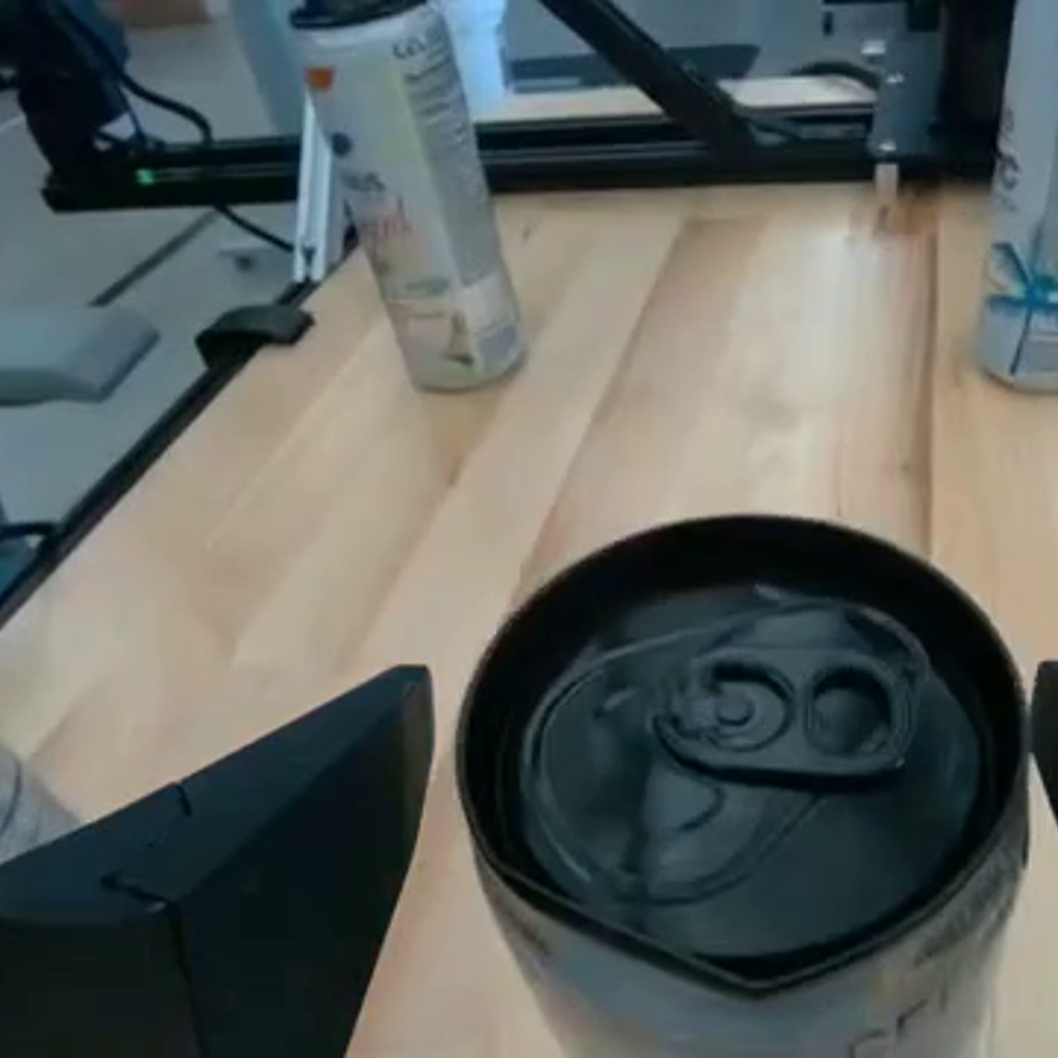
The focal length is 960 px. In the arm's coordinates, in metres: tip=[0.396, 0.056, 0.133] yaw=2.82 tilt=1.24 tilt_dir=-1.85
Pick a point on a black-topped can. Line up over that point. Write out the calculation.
Black-topped can: pixel (745, 771)
Where the gripper would land: (746, 695)
Error right in the image ≈ -0.001 m
Error up in the image ≈ -0.018 m
Image right, in the arm's axes = (cos(yaw), sin(yaw)) = (cos(2.82), sin(2.82)) = (-0.949, 0.316)
Image up, in the arm's axes = (-sin(yaw), cos(yaw)) = (-0.316, -0.949)
Move = error right × image right + error up × image up = -0.001 × (-0.949, 0.316) + (-0.018) × (-0.316, -0.949) = (0.007, 0.017) m
Target = tip + move = (0.396, 0.056) + (0.007, 0.017) = (0.403, 0.073) m
Length of the move = √(0.007² + 0.017²) = 0.018 m
Lined up to begin with (within 0.02 m)? 0.018 < 0.02, so yes
